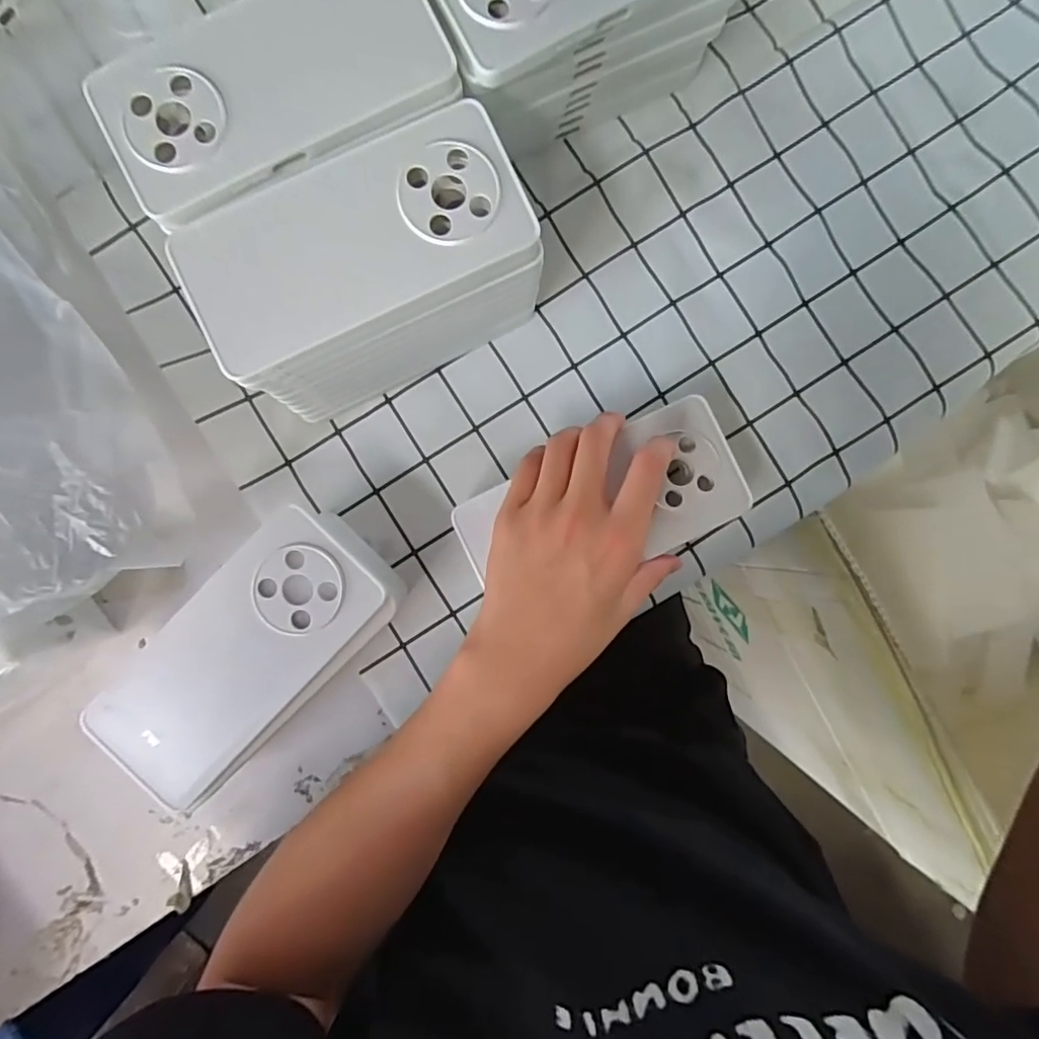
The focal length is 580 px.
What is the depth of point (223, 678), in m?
0.31
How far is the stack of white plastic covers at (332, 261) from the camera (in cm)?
32.7
